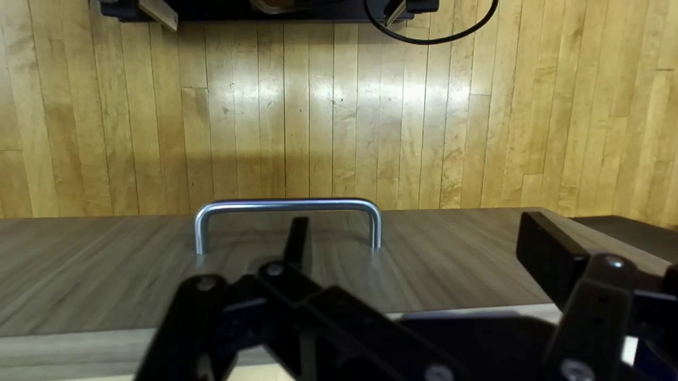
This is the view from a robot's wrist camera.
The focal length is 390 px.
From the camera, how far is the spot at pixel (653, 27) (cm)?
102.1 cm

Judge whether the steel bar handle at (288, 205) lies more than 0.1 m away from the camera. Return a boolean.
True

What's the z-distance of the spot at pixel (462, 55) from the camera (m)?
0.963 m

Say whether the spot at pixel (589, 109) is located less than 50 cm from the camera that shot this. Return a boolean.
False

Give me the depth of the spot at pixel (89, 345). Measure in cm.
14.6 cm

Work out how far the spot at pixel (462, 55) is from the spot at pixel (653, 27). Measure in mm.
535 mm

